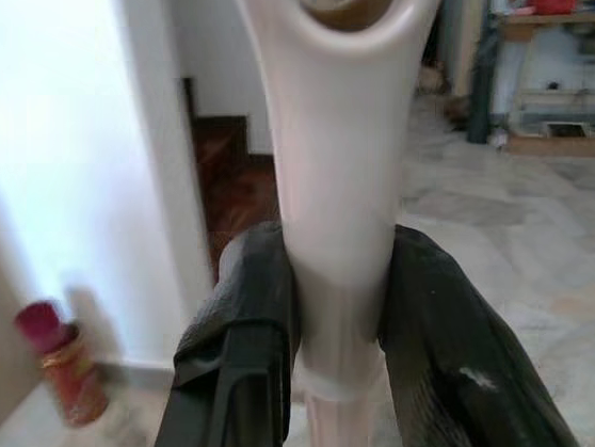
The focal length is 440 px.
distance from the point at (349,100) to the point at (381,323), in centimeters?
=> 4.7 centimeters.
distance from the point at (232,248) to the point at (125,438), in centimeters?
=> 107.4 centimeters.
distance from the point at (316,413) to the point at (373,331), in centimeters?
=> 3.7 centimeters.
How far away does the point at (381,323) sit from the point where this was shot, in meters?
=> 0.088 meters.
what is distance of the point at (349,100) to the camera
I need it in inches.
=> 2.4 inches.
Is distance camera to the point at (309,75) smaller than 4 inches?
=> Yes.
